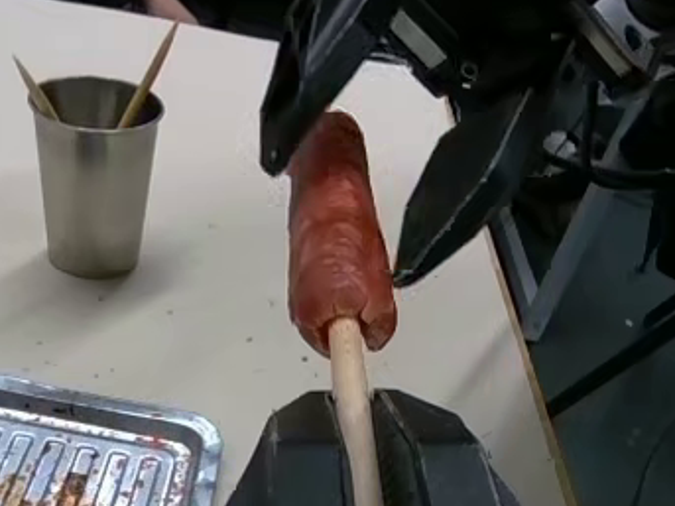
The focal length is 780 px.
Viewed upside down, would the cup look higher in the photo than the slim reddish-brown sausage?
[1] no [2] yes
[1]
Which would be the incorrect pick if the instruction was 'take the one on the right in this view', the cup or the slim reddish-brown sausage?
[1] the cup [2] the slim reddish-brown sausage
[1]
Suppose the slim reddish-brown sausage was accidentally set down in the cup's spot. To return it, should it go left or right in this view?
[1] right [2] left
[1]
In pixel coordinates with the origin at the top-left and y increasing downward, which has the larger y value: the slim reddish-brown sausage or the cup?
[1] the slim reddish-brown sausage [2] the cup
[1]
If a depth image from this camera shows near things brighter, would the cup appear darker than the slim reddish-brown sausage?
[1] yes [2] no
[1]
